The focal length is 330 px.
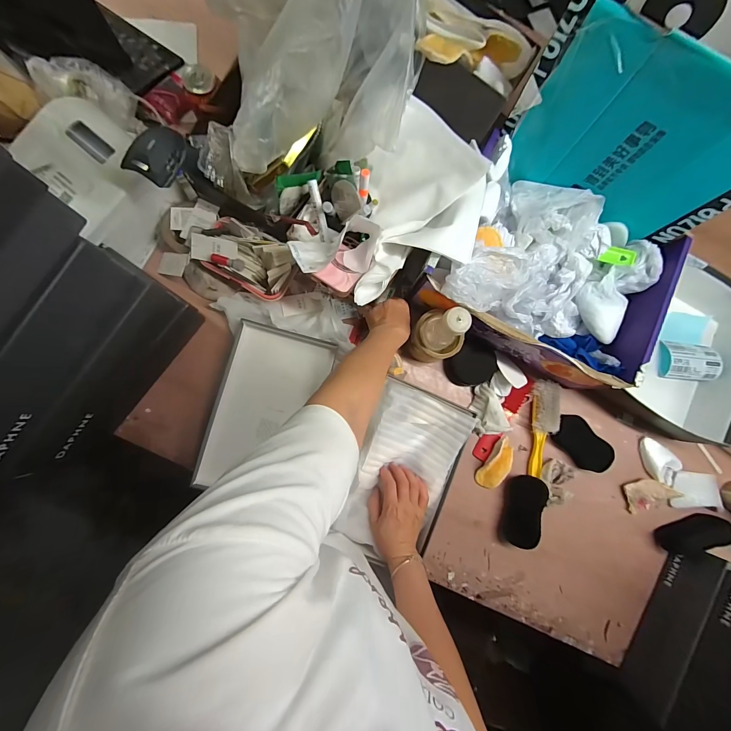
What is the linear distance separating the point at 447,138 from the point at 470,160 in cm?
6.0

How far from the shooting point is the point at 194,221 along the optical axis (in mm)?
595

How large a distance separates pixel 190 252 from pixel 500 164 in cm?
55.1

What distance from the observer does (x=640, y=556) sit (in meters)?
0.664

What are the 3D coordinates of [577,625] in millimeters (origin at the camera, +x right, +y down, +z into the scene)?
(412, 506, 637)

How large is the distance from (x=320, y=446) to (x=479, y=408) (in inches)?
18.05

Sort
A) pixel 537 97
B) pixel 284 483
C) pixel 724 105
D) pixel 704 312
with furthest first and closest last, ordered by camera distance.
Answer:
pixel 704 312 → pixel 537 97 → pixel 724 105 → pixel 284 483

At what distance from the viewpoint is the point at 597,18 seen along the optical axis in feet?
1.254

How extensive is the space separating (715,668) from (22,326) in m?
1.064

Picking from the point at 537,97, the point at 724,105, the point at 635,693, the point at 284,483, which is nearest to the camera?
the point at 284,483

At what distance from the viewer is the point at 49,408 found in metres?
0.405

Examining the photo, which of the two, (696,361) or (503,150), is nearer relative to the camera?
(503,150)

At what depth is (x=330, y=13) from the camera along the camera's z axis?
1.280 ft

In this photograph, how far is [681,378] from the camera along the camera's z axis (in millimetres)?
687

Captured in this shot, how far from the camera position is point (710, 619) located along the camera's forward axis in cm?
56.2

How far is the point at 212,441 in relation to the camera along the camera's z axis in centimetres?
57.8

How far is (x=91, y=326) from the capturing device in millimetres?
417

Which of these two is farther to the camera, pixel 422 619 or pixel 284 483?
pixel 422 619

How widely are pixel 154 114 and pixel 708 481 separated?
1327 millimetres

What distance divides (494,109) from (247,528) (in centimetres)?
64.7

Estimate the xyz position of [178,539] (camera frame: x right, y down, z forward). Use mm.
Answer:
(-97, 90, 169)

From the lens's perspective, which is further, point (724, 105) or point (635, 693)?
point (635, 693)

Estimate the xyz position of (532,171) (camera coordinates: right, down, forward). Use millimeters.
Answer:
(299, -349, 588)
